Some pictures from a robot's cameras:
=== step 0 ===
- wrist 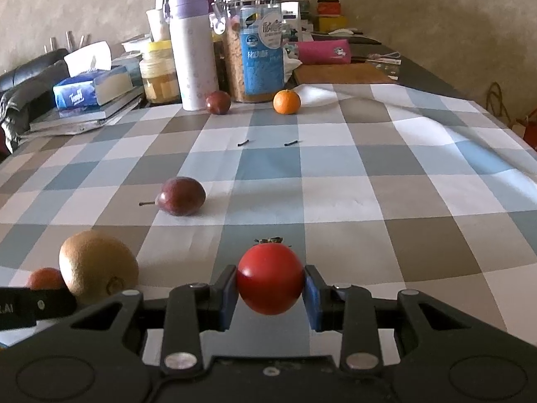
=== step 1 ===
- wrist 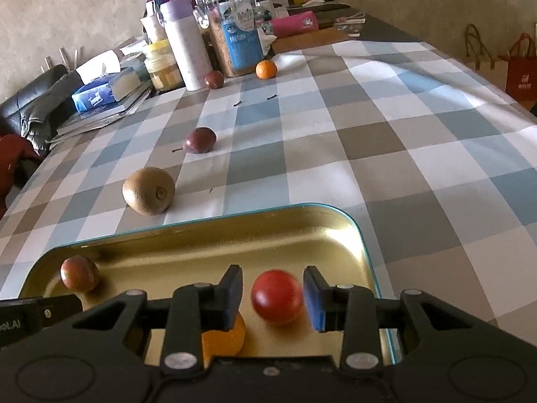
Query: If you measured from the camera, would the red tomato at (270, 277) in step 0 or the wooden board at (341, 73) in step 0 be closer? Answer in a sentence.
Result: Of the red tomato at (270, 277) in step 0 and the wooden board at (341, 73) in step 0, the shallower in depth is the red tomato.
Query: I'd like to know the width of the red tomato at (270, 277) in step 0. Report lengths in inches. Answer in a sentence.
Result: To grasp the red tomato at (270, 277) in step 0, the gripper must open about 1.2 inches.
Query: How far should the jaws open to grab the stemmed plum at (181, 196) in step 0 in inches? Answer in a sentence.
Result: To fit around the stemmed plum at (181, 196) in step 0, the fingers should spread 1.5 inches.
